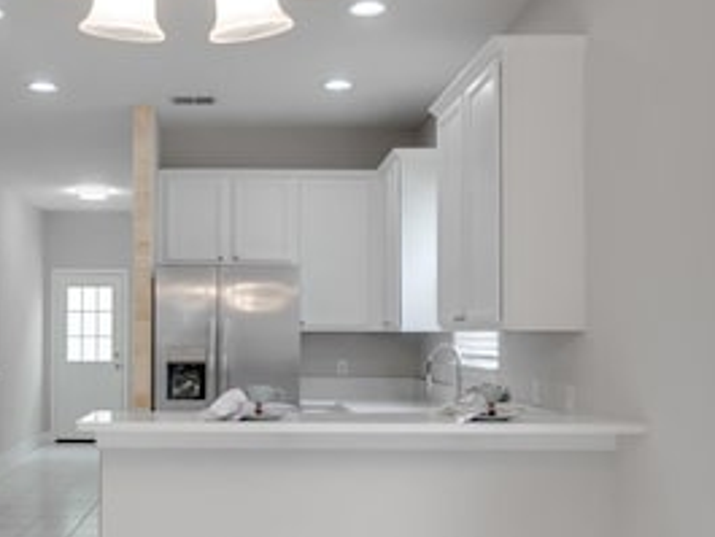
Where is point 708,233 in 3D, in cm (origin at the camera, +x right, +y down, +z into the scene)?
(97, -9, 284)

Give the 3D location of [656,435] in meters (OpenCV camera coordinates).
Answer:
(0.94, 0.54, 3.16)

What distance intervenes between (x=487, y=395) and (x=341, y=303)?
2855 millimetres

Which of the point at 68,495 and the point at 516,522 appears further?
the point at 68,495

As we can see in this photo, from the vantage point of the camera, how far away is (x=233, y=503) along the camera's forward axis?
10.9ft

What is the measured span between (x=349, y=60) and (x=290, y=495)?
8.78ft

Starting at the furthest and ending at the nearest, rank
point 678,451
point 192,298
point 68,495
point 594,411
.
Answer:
point 68,495 → point 192,298 → point 594,411 → point 678,451

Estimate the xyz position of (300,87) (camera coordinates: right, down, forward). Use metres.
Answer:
(-0.36, -1.07, 5.74)

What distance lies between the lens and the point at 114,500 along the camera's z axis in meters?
3.26

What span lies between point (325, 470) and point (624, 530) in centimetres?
106

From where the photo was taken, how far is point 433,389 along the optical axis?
6.37 meters

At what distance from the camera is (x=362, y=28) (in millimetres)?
4681

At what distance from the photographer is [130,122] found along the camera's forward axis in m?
6.50

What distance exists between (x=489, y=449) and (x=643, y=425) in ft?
1.71

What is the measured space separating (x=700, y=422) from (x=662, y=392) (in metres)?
0.26

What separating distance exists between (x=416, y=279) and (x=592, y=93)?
7.92 ft

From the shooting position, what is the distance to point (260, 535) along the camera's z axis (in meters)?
3.33

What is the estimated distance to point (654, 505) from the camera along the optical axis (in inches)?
125

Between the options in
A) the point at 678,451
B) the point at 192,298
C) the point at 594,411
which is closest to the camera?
the point at 678,451

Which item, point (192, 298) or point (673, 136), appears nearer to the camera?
point (673, 136)

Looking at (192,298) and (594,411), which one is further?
(192,298)

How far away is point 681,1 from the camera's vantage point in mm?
3048

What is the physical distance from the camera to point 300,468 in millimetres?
3358
